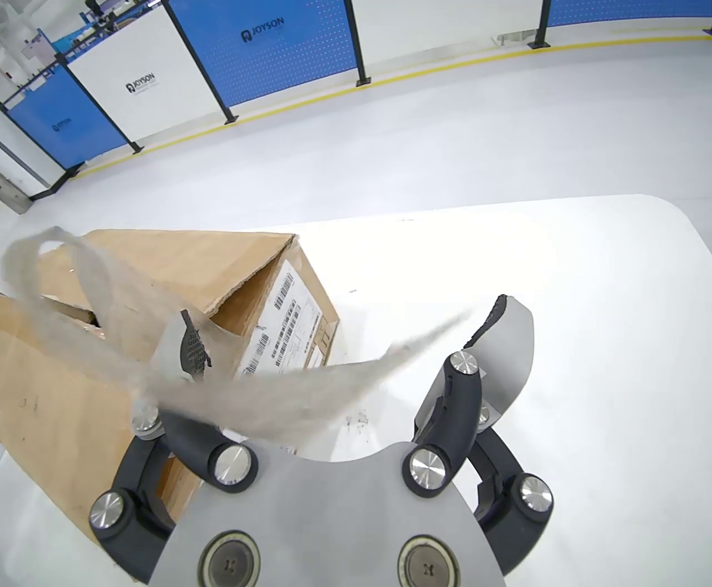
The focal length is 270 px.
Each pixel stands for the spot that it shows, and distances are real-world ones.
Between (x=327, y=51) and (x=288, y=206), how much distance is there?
1.60 m

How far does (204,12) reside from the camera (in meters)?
2.04

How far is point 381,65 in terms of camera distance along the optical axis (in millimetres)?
2177

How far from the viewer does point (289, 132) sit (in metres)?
2.19

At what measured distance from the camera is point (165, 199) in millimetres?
2237

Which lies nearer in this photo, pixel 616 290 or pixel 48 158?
pixel 616 290

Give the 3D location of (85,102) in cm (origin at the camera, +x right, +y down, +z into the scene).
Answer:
(-276.7, -212.6, 282.7)

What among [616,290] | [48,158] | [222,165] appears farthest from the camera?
[48,158]

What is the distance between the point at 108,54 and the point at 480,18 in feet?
10.98

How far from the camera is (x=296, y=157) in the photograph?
6.364 ft

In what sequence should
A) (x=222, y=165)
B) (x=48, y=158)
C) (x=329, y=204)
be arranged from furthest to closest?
1. (x=48, y=158)
2. (x=222, y=165)
3. (x=329, y=204)

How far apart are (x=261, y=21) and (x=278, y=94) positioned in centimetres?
57.0

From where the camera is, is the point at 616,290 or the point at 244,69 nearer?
the point at 616,290

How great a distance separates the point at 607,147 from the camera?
1156 mm

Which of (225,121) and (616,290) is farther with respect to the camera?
(225,121)

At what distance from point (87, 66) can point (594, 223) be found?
421.9 centimetres

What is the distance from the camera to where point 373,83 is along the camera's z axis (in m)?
2.22

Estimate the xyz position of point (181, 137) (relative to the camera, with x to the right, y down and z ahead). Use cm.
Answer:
(-172.8, -173.2, 298.5)

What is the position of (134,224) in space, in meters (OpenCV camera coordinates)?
(-1.627, -0.535, 2.178)

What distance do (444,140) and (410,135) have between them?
0.783ft

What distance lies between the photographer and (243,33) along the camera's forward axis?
2.13 metres

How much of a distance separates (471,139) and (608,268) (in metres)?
1.51

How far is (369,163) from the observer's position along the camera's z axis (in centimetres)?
162.8
